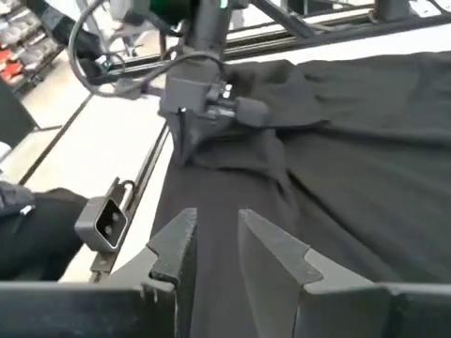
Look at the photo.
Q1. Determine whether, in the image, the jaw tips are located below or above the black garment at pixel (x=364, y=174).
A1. below

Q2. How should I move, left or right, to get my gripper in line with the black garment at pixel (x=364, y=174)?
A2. right

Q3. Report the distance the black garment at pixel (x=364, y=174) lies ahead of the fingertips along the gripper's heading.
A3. around 20.0 cm

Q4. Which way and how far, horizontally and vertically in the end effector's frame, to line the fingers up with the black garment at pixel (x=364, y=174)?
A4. 17.6 cm right; 5.9 cm down

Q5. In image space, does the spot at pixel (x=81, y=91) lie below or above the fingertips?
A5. above

